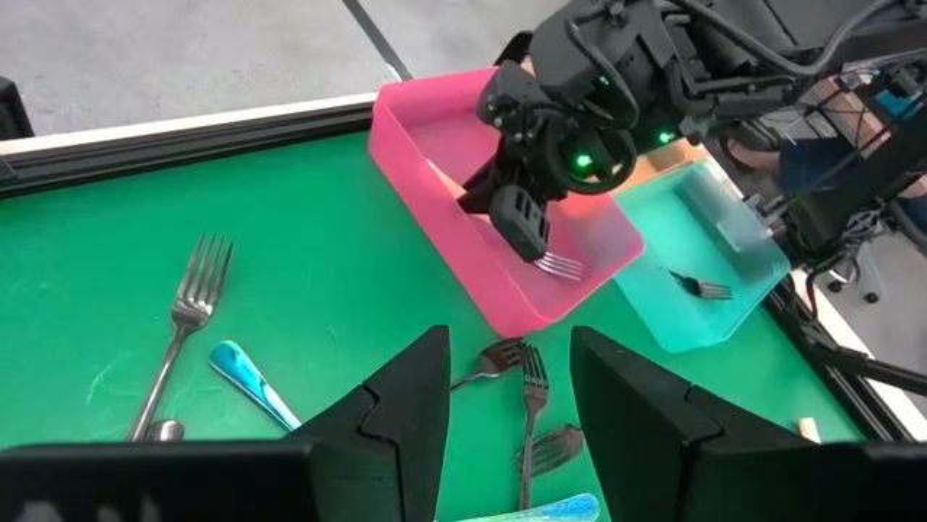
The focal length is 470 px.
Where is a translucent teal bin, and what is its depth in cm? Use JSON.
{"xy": [710, 241], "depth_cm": 67.8}
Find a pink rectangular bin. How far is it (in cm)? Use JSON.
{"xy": [429, 132], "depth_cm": 50.1}
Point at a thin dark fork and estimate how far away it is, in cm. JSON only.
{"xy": [207, 266], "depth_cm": 32.9}
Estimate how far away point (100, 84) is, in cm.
125.1
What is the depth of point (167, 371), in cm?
29.2
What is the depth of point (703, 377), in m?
0.53
